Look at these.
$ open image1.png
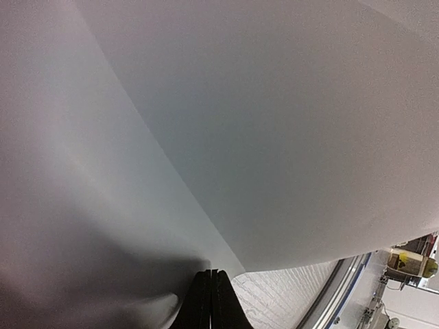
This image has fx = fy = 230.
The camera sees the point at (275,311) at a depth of 14 cm.
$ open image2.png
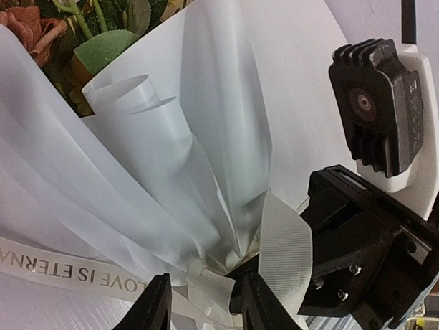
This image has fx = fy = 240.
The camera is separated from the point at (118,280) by 15 cm.
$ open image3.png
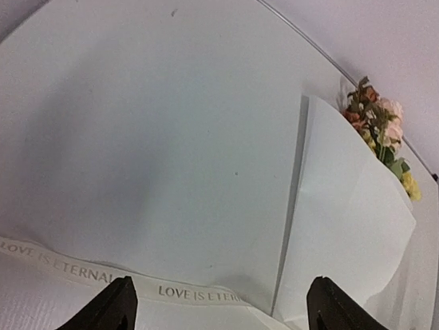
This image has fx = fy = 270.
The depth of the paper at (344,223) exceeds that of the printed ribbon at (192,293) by 9 cm.
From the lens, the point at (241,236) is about 32 cm away.
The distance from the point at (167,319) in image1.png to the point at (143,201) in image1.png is 6 cm.
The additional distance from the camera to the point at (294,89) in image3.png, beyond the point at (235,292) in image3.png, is 15 cm.
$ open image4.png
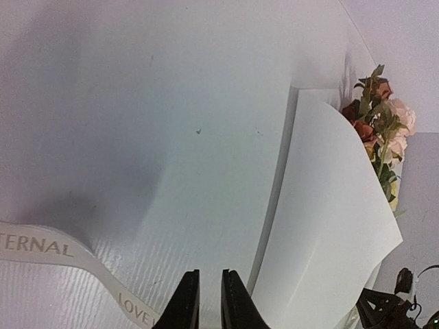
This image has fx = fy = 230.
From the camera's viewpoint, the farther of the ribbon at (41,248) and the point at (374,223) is the point at (374,223).
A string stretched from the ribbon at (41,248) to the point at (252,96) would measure 20 cm.
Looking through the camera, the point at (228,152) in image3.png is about 34 cm away.
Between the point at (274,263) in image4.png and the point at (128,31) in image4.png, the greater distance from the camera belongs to the point at (274,263) in image4.png.
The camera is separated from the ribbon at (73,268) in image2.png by 14 cm.
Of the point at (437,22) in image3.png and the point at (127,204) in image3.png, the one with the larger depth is the point at (437,22) in image3.png.
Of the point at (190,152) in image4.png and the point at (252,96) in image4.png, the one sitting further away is the point at (252,96) in image4.png.
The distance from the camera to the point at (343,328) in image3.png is 7 cm.
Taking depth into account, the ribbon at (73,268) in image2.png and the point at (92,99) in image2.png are 12 cm apart.
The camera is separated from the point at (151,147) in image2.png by 10 cm.
